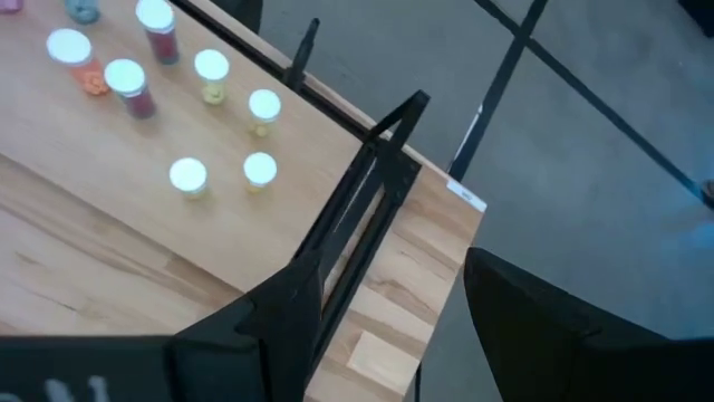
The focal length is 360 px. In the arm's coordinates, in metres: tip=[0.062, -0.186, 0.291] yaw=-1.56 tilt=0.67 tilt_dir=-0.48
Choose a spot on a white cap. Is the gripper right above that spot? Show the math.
White cap: at (68, 42)
Spot straight below the gripper: (279, 277)
Error right in the picture ≈ -0.168 m
Error up in the picture ≈ 0.163 m
Picture right, in the arm's axes = (cos(yaw), sin(yaw)) = (cos(-1.56), sin(-1.56)) = (0.011, -1.000)
Picture up, in the arm's axes = (-sin(yaw), cos(yaw)) = (1.000, 0.011)
Move = error right × picture right + error up × picture up = -0.168 × (0.011, -1.000) + 0.163 × (1.000, 0.011) = (0.161, 0.170) m
Target = tip + move = (0.062, -0.186) + (0.161, 0.170) = (0.223, -0.016) m
Length of the move = √(0.161² + 0.170²) = 0.234 m
Lined up (within 0.02 m)? 0.234 ≥ 0.02, so no
